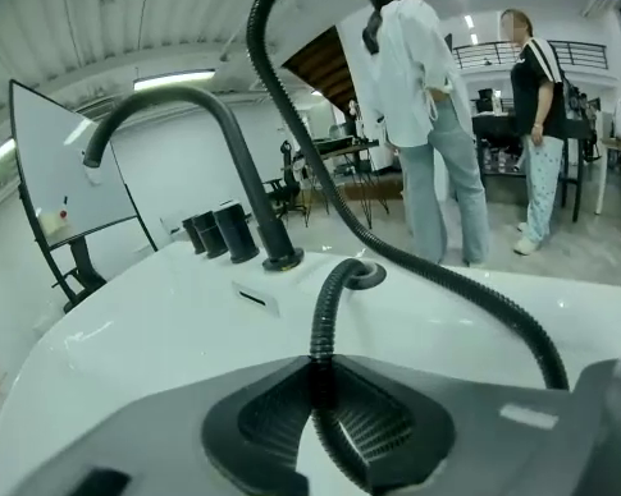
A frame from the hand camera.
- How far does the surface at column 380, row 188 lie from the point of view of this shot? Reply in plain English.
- From where the picture was taken, the surface at column 380, row 188 is about 2.54 meters away.
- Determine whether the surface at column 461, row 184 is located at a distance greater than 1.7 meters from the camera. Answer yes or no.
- no
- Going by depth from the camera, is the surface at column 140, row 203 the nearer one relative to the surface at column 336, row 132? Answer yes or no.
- yes
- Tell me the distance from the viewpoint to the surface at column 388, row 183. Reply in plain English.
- The camera sees the surface at column 388, row 183 at a depth of 2.43 meters.
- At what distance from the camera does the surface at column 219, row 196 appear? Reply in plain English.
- The surface at column 219, row 196 appears at a camera distance of 3.62 meters.
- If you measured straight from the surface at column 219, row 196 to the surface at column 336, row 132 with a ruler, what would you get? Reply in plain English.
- The distance separating the surface at column 219, row 196 and the surface at column 336, row 132 is roughly 2.63 meters.
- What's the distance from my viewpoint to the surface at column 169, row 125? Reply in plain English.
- Seen from the camera, the surface at column 169, row 125 lies at a depth of 2.79 meters.
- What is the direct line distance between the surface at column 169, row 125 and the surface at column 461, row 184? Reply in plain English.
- The distance of the surface at column 169, row 125 from the surface at column 461, row 184 is about 4.30 meters.
